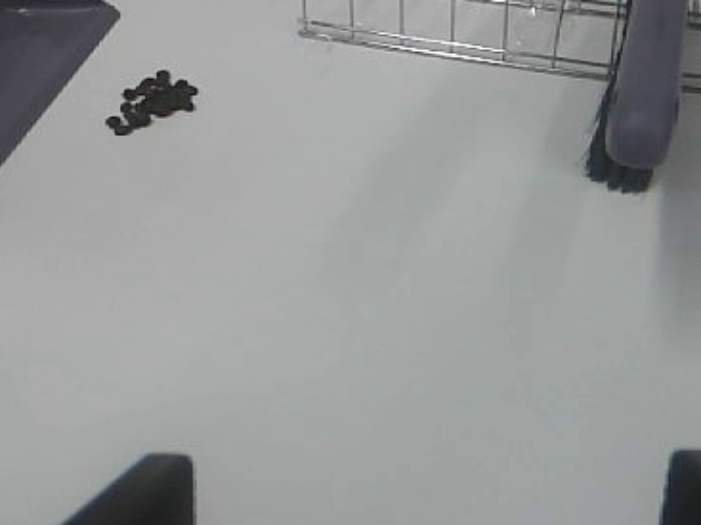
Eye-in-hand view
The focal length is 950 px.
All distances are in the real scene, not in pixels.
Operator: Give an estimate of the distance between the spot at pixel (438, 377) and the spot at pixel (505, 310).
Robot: 0.056 metres
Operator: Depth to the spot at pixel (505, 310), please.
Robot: 0.486 metres
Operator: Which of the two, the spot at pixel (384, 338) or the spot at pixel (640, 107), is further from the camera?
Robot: the spot at pixel (384, 338)
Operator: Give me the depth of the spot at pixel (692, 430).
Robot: 0.427 metres
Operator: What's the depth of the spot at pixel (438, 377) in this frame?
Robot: 0.458 metres
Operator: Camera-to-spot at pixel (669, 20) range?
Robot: 0.474 metres
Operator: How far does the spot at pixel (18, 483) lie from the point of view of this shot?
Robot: 0.431 metres
